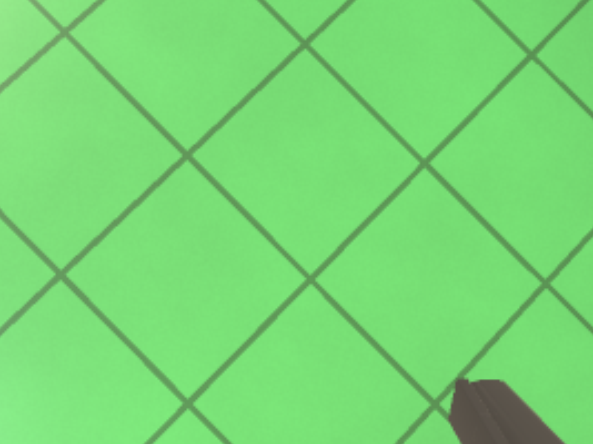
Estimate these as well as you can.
The spot at pixel [74, 101] sits 17 cm from the camera.
The spot at pixel [116, 400] appears at a camera distance of 16 cm.
In terms of distance to the camera, between the spot at pixel [583, 238] and the spot at pixel [49, 336] the larger belongs to the spot at pixel [583, 238].
Measured from the camera, the closer of the spot at pixel [12, 342] and the spot at pixel [176, 9] is the spot at pixel [12, 342].
The actual distance between the spot at pixel [176, 9] and the spot at pixel [583, 238] is close to 10 cm.
